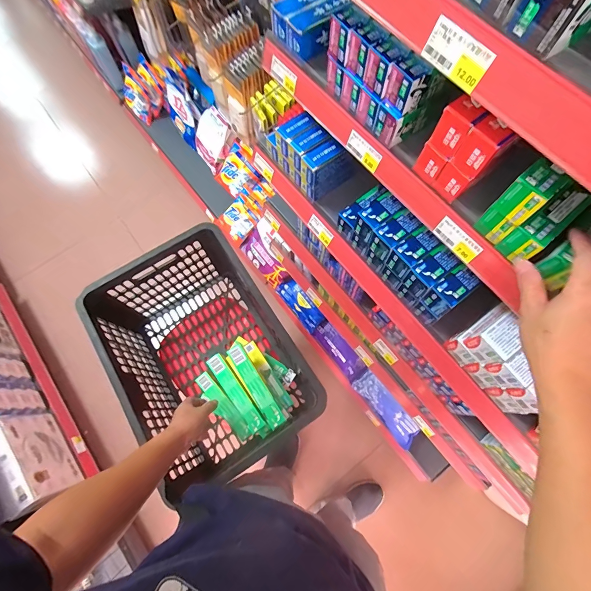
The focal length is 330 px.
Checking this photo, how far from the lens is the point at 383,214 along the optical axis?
0.50m

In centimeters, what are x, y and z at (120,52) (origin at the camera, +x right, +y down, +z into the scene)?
(-84.1, -116.9, 158.5)

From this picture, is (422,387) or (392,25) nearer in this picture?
(392,25)

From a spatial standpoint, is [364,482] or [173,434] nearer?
[173,434]

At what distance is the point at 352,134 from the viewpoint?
458 millimetres

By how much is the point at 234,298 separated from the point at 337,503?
2.298ft

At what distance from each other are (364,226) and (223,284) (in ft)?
1.88

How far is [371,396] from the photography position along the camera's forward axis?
106.2 cm

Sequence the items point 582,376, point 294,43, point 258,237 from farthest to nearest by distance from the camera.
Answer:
point 258,237 > point 294,43 > point 582,376

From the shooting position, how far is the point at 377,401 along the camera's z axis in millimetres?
1058

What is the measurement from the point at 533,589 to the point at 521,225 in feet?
1.03

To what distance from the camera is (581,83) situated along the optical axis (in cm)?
24.1

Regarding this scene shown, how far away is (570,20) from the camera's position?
0.706 ft

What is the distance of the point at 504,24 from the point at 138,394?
0.78 metres

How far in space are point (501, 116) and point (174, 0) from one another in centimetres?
123.8

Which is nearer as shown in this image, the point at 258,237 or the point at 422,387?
the point at 422,387

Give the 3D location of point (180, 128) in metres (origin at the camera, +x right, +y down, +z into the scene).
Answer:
(-0.498, -0.724, 1.429)

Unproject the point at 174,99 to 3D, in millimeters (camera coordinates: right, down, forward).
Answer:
(-502, -814, 1369)

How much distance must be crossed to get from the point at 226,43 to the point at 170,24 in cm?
29.9

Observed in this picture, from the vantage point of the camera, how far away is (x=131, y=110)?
1526 mm

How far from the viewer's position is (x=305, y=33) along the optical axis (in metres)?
0.44

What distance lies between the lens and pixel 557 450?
0.27 metres

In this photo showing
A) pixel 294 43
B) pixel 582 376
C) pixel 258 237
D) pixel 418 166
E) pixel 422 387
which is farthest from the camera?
pixel 258 237
